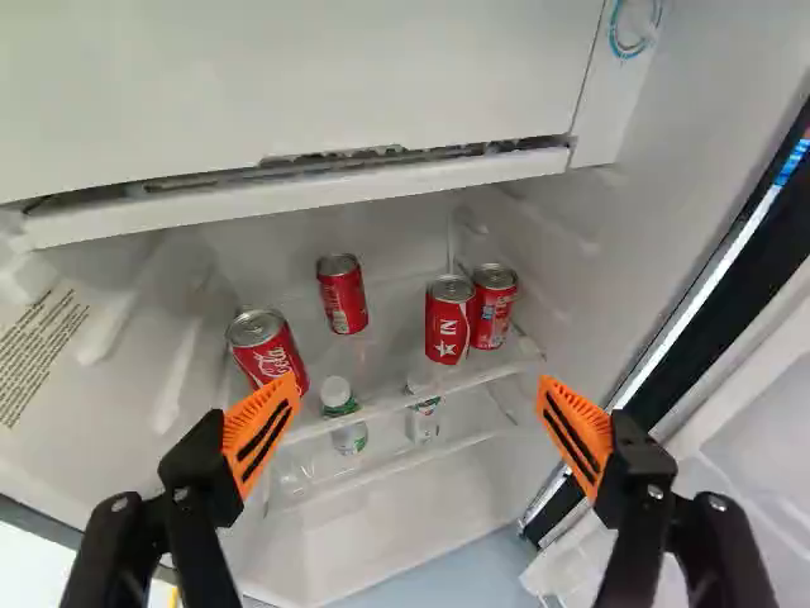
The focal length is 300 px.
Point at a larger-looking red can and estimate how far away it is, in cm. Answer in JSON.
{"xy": [448, 297], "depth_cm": 32.7}
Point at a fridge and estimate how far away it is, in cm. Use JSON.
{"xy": [195, 148], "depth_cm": 14.5}
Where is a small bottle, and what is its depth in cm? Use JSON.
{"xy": [349, 440], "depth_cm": 45.4}
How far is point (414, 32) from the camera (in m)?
0.15
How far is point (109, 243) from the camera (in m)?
0.22
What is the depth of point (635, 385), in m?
0.29
